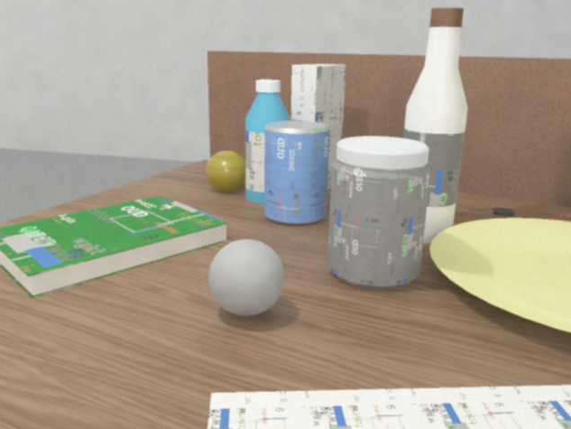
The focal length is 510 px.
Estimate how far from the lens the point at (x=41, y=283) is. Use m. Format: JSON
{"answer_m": 0.410}
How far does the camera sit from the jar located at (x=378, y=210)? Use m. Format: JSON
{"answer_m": 0.406}
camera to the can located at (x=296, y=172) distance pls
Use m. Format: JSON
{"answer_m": 0.560}
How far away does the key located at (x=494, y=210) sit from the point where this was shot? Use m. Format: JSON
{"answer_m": 0.641}
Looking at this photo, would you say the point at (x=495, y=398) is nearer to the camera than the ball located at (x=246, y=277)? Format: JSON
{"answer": true}
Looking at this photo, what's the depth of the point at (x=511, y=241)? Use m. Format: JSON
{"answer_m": 0.524}
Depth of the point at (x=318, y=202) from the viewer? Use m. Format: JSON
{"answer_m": 0.582}
